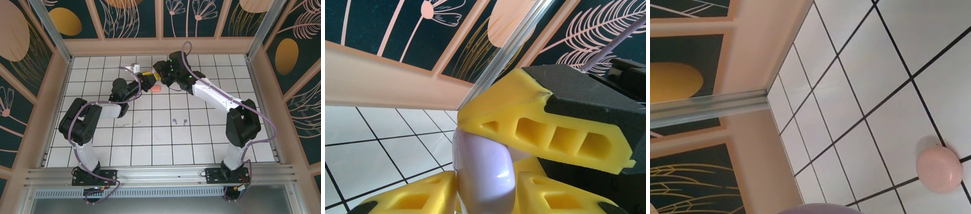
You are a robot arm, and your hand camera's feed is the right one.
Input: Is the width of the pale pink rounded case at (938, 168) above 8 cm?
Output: no
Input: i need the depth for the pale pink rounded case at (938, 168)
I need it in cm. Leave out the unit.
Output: 30.0
